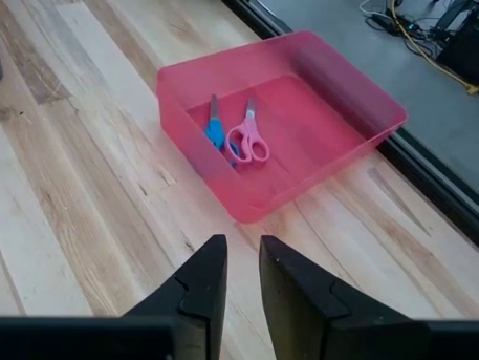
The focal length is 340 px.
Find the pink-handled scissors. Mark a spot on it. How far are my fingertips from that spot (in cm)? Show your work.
Where the fingertips would meet: pixel (244, 248), depth ≈ 10.9 cm
Pink-handled scissors: pixel (255, 148), depth ≈ 41.3 cm
Forward = object depth − fingertip depth = 41.3 − 10.9 = 30.4 cm
Right of the fingertips ≈ 4.2 cm
Down from the fingertips ≈ -7.0 cm
Straight-line distance = √(forward² + right² + down²) = √(30.4² + 4.2² + (-7.0)²) = 31.5 cm
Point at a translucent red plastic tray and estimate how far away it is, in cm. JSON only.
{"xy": [329, 114], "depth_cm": 48.1}
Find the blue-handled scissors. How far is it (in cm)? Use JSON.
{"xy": [213, 125], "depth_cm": 41.3}
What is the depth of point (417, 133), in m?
2.013
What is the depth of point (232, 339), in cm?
29.3
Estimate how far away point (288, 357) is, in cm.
7.9
